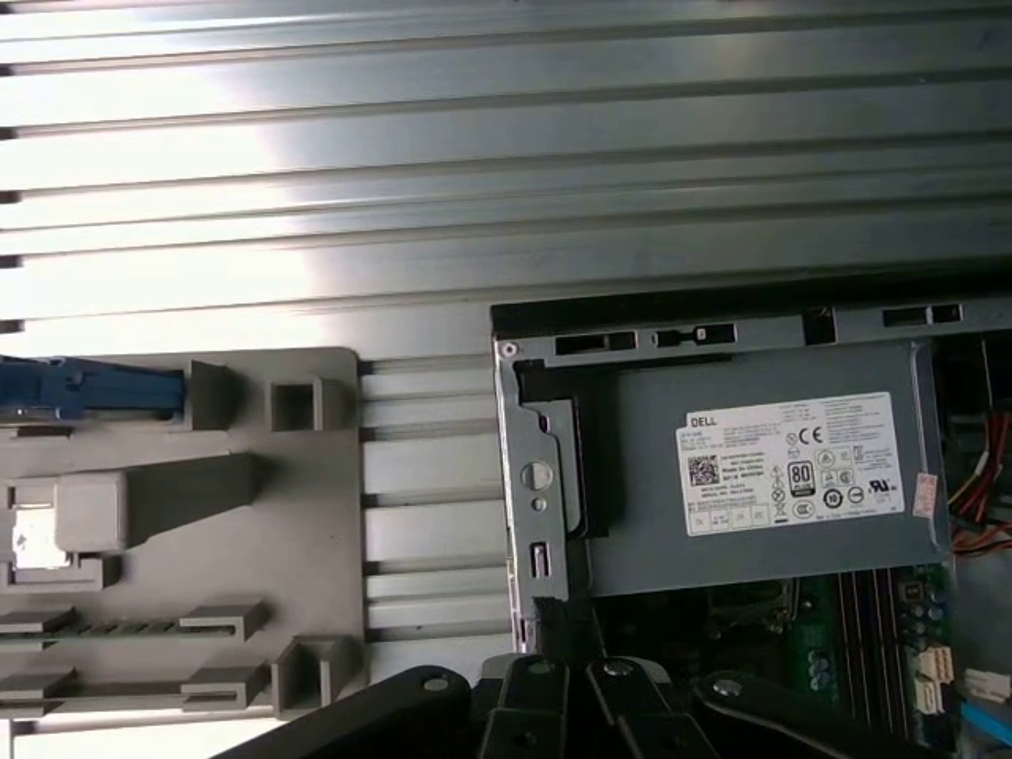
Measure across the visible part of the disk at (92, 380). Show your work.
Physical size ≈ 2.1 cm
Edge pixels: (92, 411), (93, 360)
Size in pixels = √((93 - 92)² + (411 - 360)²) = 51 px
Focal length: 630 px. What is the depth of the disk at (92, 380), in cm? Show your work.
Distance from the camera = focal length × physical size / size in pixels = 630 × 2.1 / 51 = 25.9 cm
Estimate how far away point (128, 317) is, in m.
0.38
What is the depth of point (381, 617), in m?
0.37
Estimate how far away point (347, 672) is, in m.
0.35
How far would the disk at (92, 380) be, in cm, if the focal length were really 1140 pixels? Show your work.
Distance from the camera = focal length × physical size / size in pixels = 1140 × 2.1 / 51 = 46.9 cm
